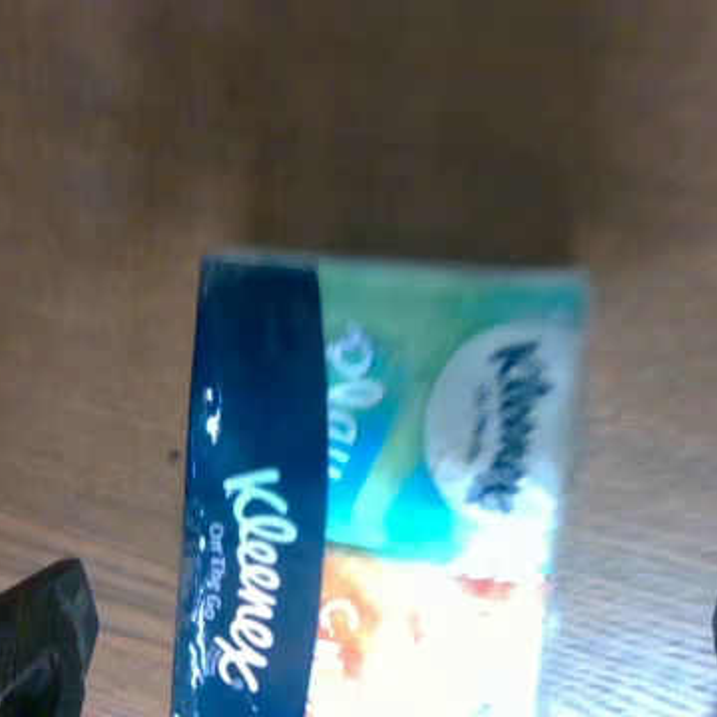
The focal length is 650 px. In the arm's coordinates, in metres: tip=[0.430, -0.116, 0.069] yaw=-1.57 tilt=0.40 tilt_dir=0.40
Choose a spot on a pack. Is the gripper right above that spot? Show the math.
Pack: pixel (373, 520)
Where the gripper would land: (428, 541)
Offset right in the image ≈ -0.010 m
Offset up in the image ≈ 0.003 m
Image right, in the arm's axes = (cos(yaw), sin(yaw)) = (cos(-1.57), sin(-1.57)) = (0.001, -1.000)
Image up, in the arm's axes = (-sin(yaw), cos(yaw)) = (1.000, 0.001)
Move = offset right × image right + offset up × image up = -0.010 × (0.001, -1.000) + 0.003 × (1.000, 0.001) = (0.003, 0.010) m
New position = tip + move = (0.430, -0.116) + (0.003, 0.010) = (0.433, -0.106) m
Length of the move = √(0.003² + 0.010²) = 0.010 m
Lined up (within 0.02 m)? 0.010 < 0.02, so yes
